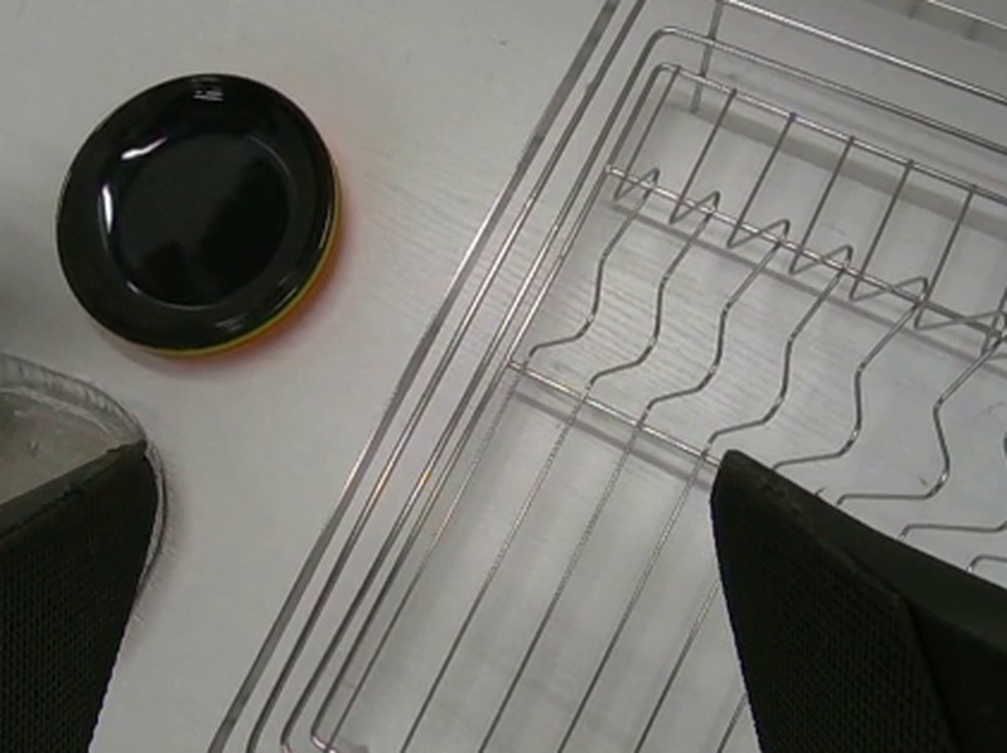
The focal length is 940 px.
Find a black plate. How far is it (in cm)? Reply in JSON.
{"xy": [194, 228], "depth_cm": 49.1}
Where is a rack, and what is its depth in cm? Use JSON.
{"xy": [838, 228], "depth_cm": 45.8}
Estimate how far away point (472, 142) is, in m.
0.498
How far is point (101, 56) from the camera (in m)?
0.542
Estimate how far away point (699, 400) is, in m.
0.450
